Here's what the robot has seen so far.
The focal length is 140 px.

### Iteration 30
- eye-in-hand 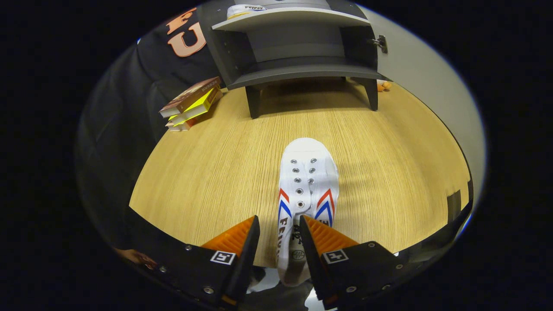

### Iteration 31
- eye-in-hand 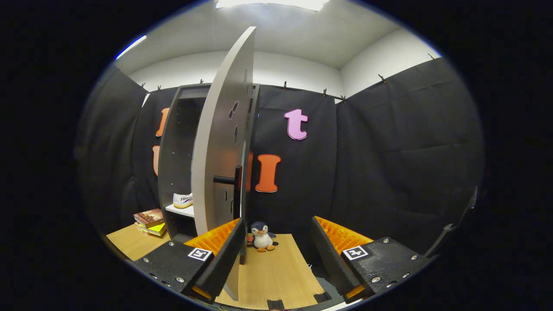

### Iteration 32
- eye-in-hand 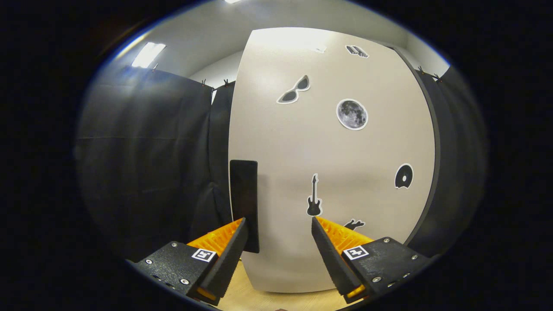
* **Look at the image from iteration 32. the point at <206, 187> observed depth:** 987 mm
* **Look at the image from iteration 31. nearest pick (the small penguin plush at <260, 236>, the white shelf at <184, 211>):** the white shelf

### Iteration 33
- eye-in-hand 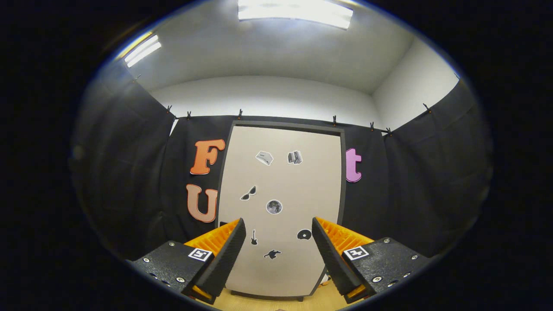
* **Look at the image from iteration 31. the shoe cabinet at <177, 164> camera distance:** 563 mm
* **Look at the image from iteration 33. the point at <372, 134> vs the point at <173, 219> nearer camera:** the point at <173, 219>
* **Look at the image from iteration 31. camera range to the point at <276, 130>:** 971 mm
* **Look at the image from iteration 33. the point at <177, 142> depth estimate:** 1003 mm
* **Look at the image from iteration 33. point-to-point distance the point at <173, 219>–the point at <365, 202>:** 1480 mm
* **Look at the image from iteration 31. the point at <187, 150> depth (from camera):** 659 mm
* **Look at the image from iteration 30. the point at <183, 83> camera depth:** 587 mm
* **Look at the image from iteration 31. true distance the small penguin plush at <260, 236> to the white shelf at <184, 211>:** 409 mm
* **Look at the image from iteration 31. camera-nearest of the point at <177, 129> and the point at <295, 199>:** the point at <177, 129>
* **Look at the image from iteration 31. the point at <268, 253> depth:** 590 mm
